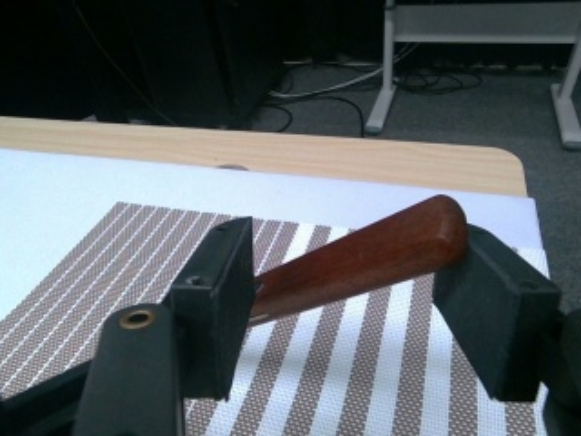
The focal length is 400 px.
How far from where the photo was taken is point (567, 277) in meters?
1.093

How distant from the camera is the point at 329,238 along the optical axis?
258 mm

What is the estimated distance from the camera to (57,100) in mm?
1443

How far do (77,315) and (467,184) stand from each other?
0.293 meters

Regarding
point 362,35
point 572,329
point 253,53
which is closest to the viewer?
point 572,329

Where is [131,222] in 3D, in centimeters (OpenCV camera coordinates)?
(-11.7, 0.3, 29.7)

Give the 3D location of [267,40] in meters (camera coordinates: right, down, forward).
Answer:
(-0.104, -0.827, 1.844)

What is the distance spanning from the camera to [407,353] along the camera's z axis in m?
0.193

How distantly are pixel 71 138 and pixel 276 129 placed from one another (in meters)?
1.386

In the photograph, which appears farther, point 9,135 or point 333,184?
point 9,135

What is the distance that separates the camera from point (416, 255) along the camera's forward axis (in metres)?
0.085

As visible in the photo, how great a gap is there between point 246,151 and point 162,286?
0.182 meters

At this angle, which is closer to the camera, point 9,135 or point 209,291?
point 209,291

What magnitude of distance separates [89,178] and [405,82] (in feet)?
6.481

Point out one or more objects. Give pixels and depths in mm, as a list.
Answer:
- striped placemat (84,282): 257 mm

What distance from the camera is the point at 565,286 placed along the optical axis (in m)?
1.075

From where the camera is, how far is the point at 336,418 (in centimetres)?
17.5

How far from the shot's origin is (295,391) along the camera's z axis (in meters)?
0.187
